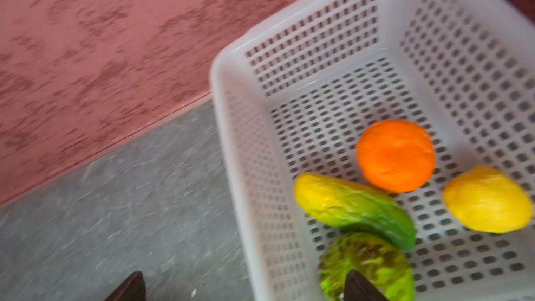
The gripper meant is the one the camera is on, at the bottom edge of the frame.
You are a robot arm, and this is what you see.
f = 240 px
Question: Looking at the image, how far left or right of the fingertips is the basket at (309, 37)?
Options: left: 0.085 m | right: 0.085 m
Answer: right: 0.085 m

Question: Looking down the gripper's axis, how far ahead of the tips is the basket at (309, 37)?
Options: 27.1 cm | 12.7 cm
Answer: 27.1 cm

